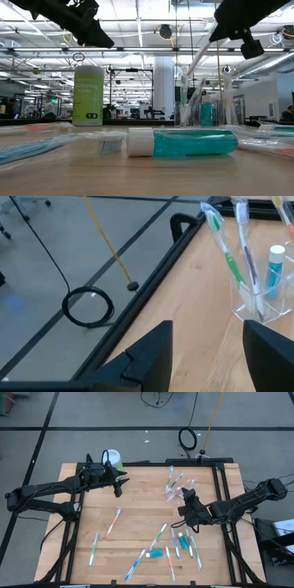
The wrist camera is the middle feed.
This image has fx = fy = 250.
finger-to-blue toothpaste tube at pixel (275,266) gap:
31 centimetres.
